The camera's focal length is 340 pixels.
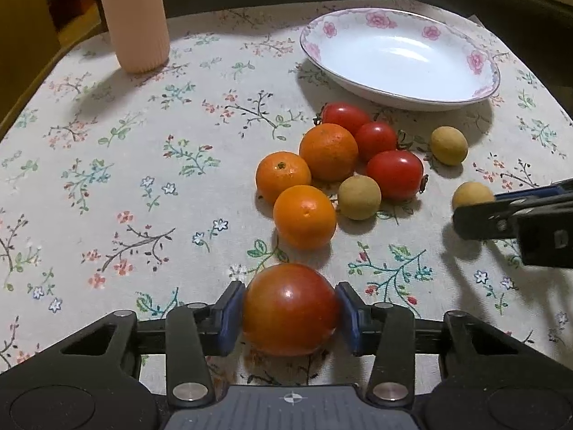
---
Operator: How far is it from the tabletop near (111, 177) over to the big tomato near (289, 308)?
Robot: 171 millimeters
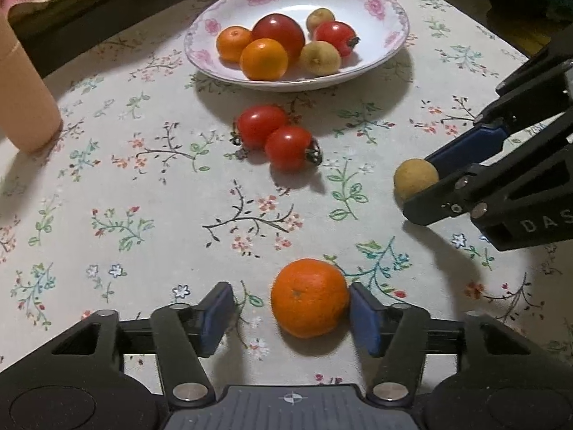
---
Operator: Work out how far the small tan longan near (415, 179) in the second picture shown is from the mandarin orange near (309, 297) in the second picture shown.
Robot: 87 millimeters
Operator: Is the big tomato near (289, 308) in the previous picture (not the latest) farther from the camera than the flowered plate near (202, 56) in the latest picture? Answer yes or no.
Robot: no
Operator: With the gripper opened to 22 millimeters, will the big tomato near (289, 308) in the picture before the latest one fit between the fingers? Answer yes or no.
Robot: no
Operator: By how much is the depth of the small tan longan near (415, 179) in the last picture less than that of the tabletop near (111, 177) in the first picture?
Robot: 42 millimeters
